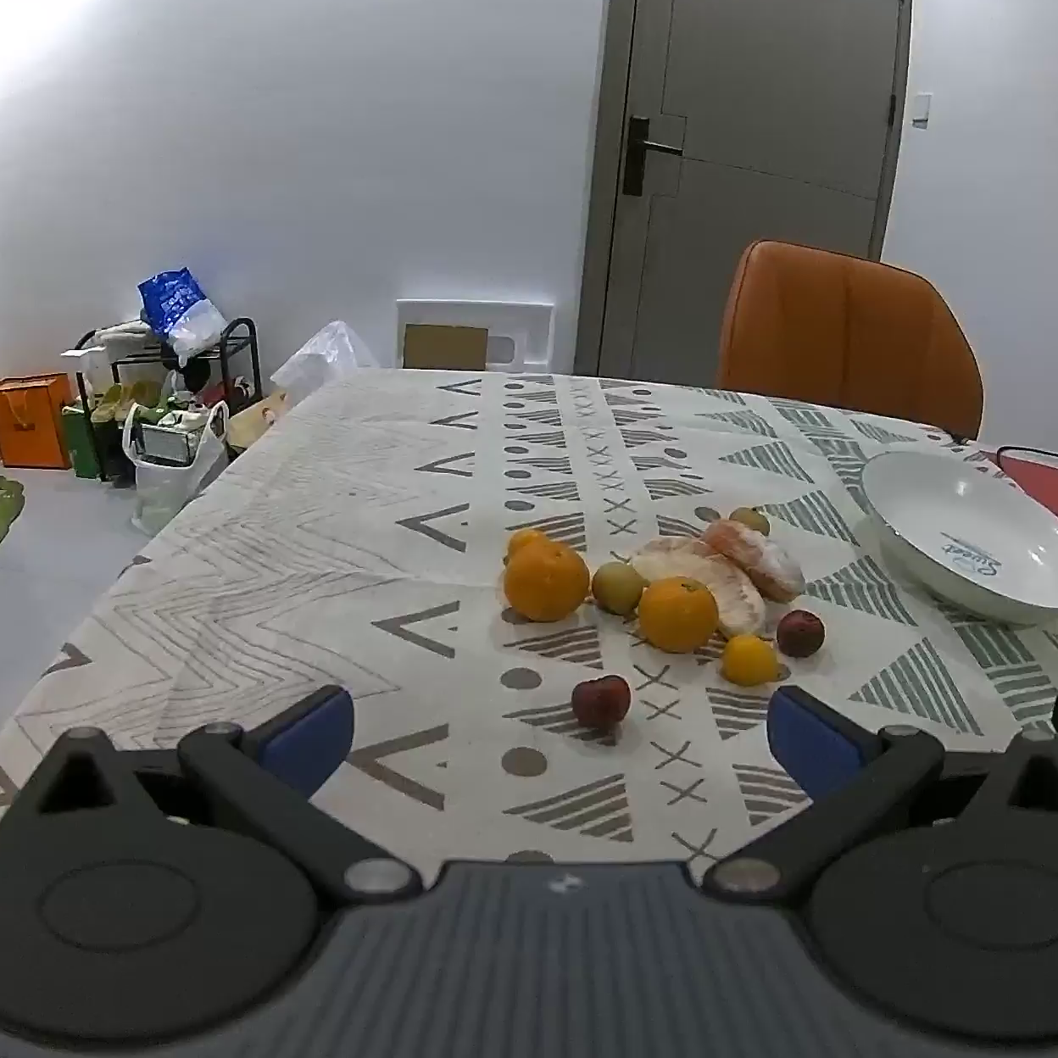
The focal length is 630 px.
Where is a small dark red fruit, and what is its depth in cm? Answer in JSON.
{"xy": [602, 701], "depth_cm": 24.7}
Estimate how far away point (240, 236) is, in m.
1.51
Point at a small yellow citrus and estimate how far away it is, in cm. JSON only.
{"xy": [750, 659], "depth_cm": 27.7}
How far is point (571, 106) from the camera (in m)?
1.37
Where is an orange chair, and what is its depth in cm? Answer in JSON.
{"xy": [850, 341], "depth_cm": 84.2}
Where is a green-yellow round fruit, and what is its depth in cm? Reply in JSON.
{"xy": [619, 587], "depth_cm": 31.4}
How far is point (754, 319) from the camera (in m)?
0.76
